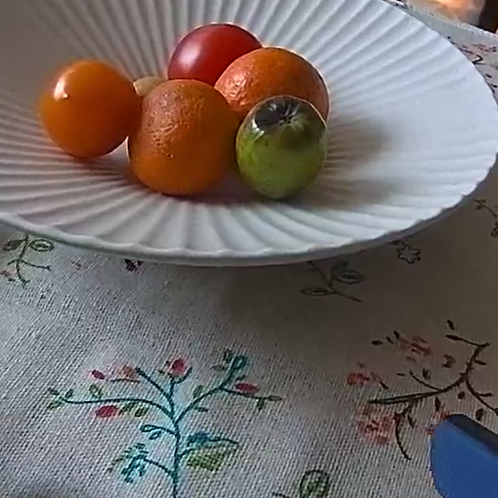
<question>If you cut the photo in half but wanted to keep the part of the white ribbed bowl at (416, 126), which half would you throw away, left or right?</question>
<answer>Left.</answer>
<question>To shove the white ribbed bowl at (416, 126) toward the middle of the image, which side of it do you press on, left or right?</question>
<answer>Right.</answer>
